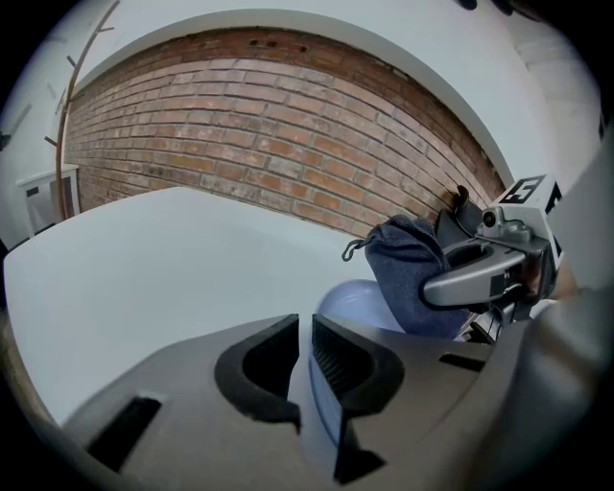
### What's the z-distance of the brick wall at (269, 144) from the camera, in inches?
16.7 inches.

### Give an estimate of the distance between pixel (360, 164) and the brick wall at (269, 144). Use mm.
322 millimetres.

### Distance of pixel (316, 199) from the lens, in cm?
50.7 centimetres.

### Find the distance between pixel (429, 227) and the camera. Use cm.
10.3 centimetres.

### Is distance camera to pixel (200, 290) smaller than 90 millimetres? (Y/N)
N.

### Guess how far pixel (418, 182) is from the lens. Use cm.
48.0 centimetres.

